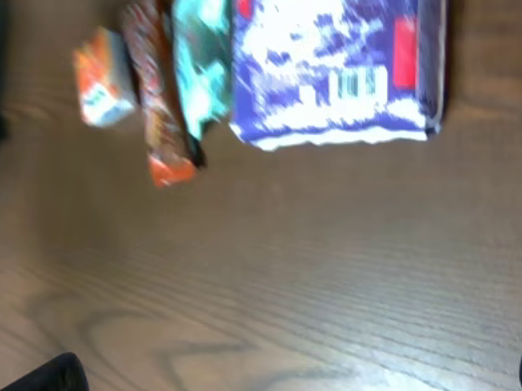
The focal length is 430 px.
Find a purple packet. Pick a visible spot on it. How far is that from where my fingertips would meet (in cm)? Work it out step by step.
Where the fingertips would meet: pixel (288, 380), depth ≈ 9.5 cm
Purple packet: pixel (339, 42), depth ≈ 24.2 cm
Forward = object depth − fingertip depth = 24.2 − 9.5 = 14.7 cm
Right of the fingertips ≈ 2.8 cm
Down from the fingertips ≈ -13.5 cm
Total distance = √(forward² + right² + down²) = √(14.7² + 2.8² + (-13.5)²) = 20.2 cm
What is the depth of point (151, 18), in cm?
36.7
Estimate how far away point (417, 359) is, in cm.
28.3
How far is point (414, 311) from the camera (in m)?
0.283
